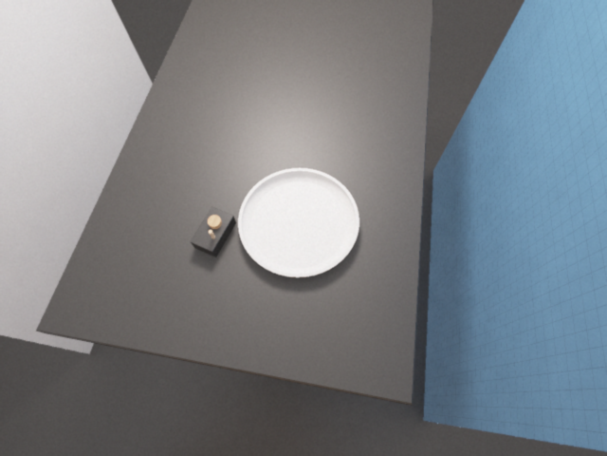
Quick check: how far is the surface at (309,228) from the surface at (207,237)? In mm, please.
154 millimetres
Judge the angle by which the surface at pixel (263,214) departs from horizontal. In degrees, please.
0 deg
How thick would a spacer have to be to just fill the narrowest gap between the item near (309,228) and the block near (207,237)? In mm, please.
7 millimetres
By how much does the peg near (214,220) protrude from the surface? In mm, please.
9 millimetres
